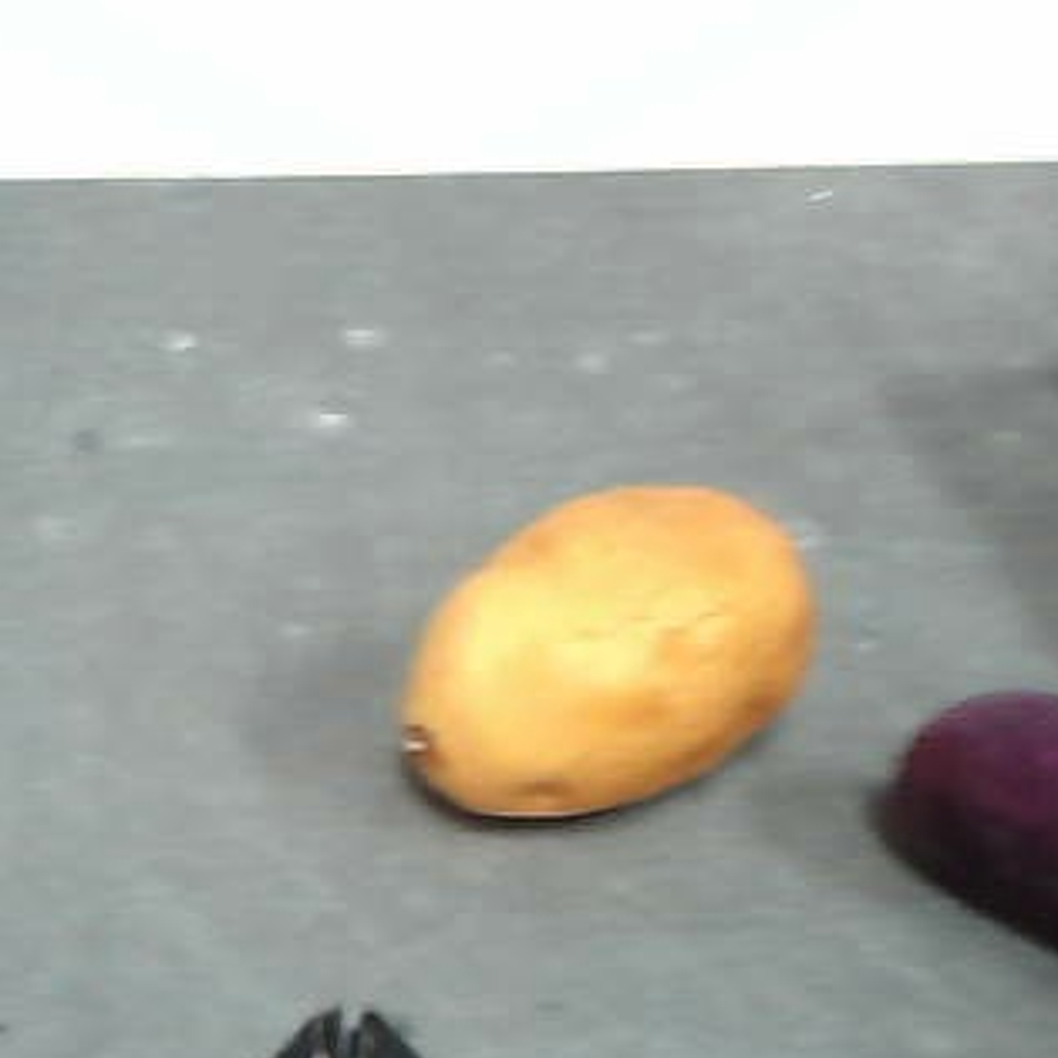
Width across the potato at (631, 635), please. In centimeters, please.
5.9 cm

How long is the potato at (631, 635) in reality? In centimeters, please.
9.0 cm

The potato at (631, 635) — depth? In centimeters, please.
29.1 cm

